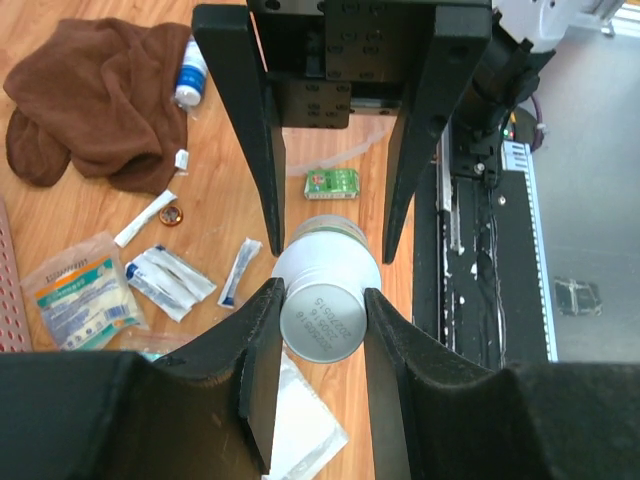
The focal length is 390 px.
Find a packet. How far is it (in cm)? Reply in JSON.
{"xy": [83, 297], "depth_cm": 38.0}
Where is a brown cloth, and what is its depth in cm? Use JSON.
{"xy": [92, 92], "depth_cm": 47.1}
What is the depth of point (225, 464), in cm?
7.1
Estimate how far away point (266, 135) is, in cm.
17.6
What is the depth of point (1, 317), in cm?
33.9
